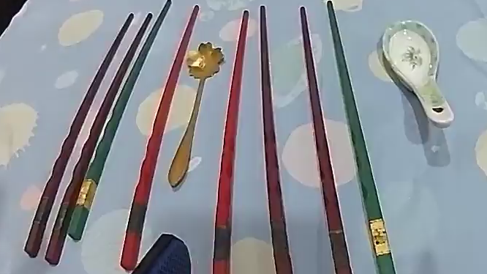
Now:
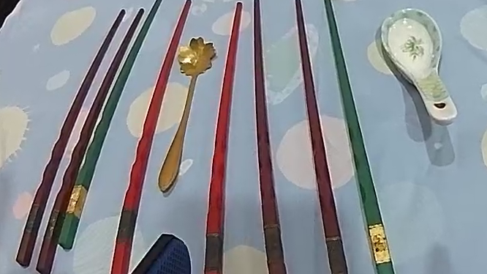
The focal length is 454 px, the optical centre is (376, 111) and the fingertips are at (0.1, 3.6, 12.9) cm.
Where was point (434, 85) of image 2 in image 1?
[432, 91]
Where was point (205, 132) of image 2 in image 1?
[213, 131]
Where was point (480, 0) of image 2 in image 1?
[475, 13]
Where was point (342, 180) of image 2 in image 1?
[345, 178]
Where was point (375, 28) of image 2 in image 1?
[376, 38]
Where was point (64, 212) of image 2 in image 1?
[74, 204]
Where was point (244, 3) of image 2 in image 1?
[250, 11]
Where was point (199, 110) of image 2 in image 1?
[207, 111]
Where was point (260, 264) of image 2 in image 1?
[266, 255]
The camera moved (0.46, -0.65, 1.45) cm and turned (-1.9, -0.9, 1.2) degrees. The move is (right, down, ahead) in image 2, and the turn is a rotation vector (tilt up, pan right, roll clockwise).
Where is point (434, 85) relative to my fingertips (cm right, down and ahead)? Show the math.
In image 1: (432, 91)
Lens distortion: small
Corrected for the turn = (432, 91) rotated by (1.9, 0.9, -1.2) degrees = (439, 75)
Shift in y = 75 - 85 = -10 px
Pixels from centre = 75 - 111 = -36 px
Depth = (focal length * move down - pixels from centre * move ahead) / shift = (454 * (-0.65) - (-36) * 1.45) / (-10) = (-295.1 - (-52.2)) / (-10) = -242.9 / (-10) = 24.3 cm
Right of the camera = (x - centre x) * depth / focal length = (434 - 376) * 24.3 / 454 = 3.1 cm
Down from the camera = (y - centre y) * depth / focal length = (85 - 111) * 24.3 / 454 = -1.4 cm
From the fingertips = (right, down, depth) - fingertips = (3.1, -1.4, 24.3) - (0.1, 3.6, 12.9) = (3.0, -5.0, 11.4) cm
Would closing now pinch that exact spot? no
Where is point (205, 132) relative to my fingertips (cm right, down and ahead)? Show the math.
In image 1: (213, 131)
Lens distortion: too large to triangulate
Depth ≈ 25.2 cm
Right of the camera ≈ -10.0 cm
Down from the camera ≈ 1.2 cm
From the fingertips = (right, down, depth) - fingertips = (-10.0, 1.2, 25.2) - (0.1, 3.6, 12.9) = (-10.1, -2.4, 12.3) cm
Would closing now pinch that exact spot? no
